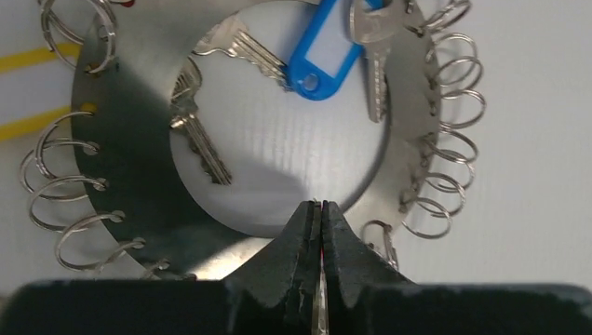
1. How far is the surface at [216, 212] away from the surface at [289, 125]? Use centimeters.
~4.1 centimeters
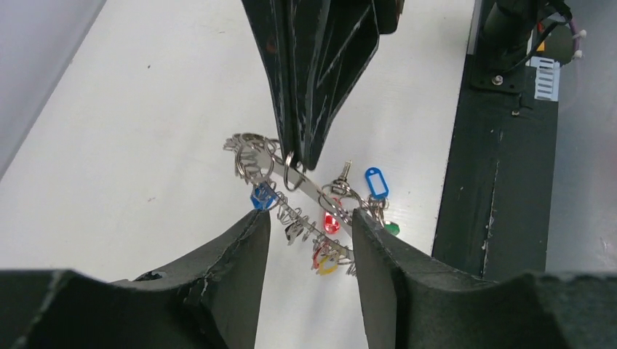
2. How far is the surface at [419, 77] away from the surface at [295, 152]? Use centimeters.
~39.1 centimeters
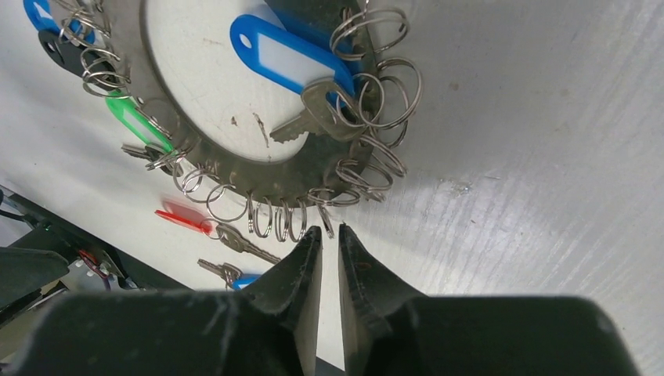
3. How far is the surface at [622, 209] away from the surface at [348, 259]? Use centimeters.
~8.8 centimeters
